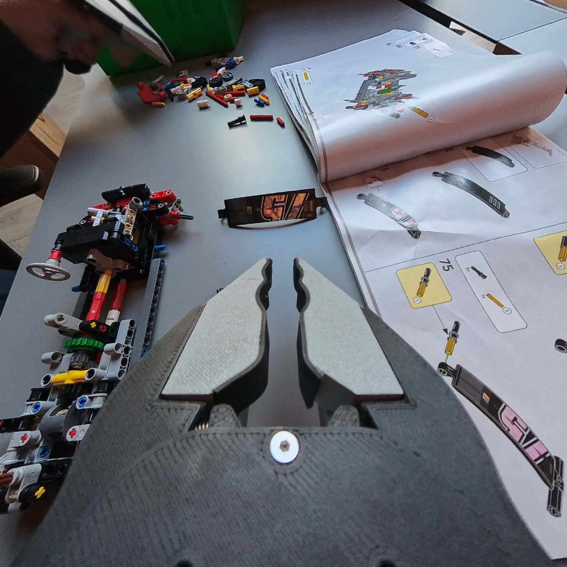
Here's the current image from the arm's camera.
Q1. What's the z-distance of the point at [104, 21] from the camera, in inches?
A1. 11.8 inches.

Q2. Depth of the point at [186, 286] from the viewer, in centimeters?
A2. Roughly 20.4 centimeters from the viewpoint.

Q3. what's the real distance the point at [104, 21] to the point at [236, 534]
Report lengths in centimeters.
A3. My estimate is 50.4 centimeters.

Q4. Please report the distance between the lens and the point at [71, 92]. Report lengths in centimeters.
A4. It's 213.5 centimeters away.

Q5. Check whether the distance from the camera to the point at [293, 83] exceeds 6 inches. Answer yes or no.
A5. yes

